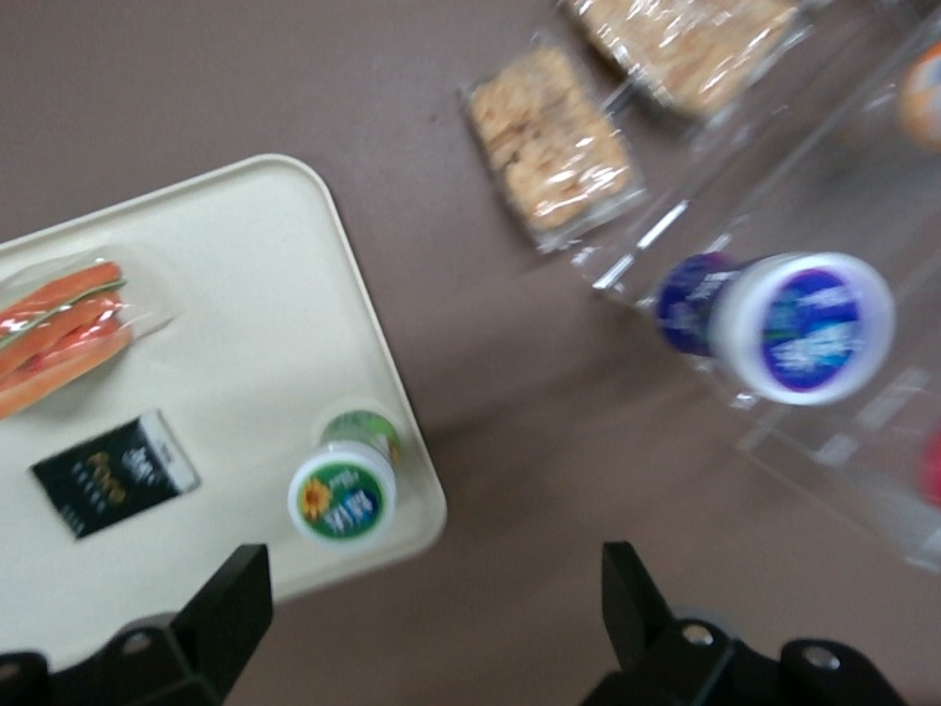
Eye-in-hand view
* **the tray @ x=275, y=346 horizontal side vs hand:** left
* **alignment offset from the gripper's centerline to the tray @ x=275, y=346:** left by 12 cm; up by 3 cm
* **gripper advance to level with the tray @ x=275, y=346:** 21 cm
